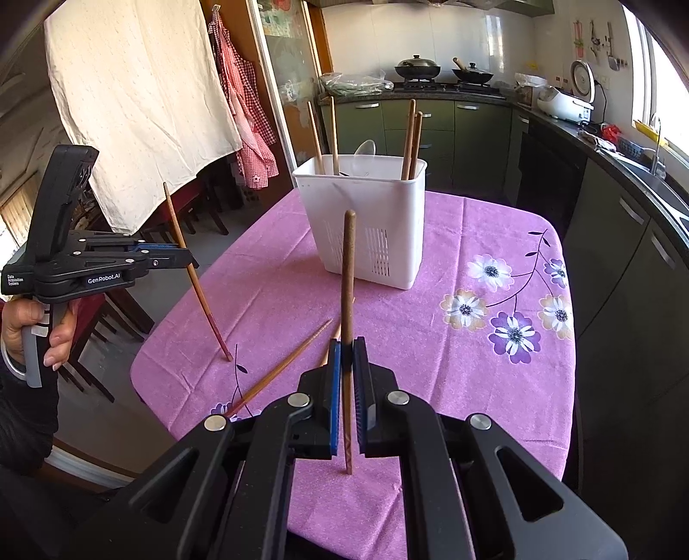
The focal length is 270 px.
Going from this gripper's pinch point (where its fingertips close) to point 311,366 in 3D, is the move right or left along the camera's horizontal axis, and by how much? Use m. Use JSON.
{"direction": "left", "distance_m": 0.036}

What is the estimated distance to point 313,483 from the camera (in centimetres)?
19.7

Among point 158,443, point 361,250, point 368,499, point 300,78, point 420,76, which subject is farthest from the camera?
point 420,76

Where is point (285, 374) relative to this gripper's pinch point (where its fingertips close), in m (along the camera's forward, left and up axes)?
(0.157, 0.065, -0.067)

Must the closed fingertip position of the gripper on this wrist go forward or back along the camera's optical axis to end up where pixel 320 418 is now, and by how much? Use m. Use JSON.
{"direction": "back", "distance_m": 0.054}

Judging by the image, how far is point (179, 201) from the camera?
1.503 metres

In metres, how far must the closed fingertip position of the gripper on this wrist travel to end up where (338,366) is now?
0.029

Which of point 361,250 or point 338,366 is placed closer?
point 338,366

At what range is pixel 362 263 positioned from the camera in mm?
339

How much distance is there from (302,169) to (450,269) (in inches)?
9.43

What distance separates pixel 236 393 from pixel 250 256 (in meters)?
0.253

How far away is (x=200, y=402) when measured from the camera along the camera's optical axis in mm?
271

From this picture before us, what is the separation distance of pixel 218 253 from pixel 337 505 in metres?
1.883

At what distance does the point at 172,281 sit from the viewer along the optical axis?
5.518 ft

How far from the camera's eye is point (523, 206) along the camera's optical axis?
1.271 m

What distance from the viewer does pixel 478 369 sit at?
249 mm

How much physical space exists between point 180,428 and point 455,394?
32.1 centimetres

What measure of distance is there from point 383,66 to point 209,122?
143.2cm

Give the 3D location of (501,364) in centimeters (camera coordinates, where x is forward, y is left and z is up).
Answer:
(24.5, -17.6, -8.9)

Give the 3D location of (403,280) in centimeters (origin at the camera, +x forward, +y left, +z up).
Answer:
(32.8, -7.7, 0.5)

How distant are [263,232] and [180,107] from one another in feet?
3.103

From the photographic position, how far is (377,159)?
0.922 ft

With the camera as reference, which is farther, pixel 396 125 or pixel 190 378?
pixel 396 125

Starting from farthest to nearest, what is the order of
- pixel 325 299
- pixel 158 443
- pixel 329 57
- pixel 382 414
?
pixel 329 57 → pixel 158 443 → pixel 325 299 → pixel 382 414

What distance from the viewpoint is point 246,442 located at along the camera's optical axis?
0.065 meters

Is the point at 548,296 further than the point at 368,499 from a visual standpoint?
Yes

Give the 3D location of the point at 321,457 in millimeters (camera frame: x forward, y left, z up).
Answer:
(66, 6, -51)
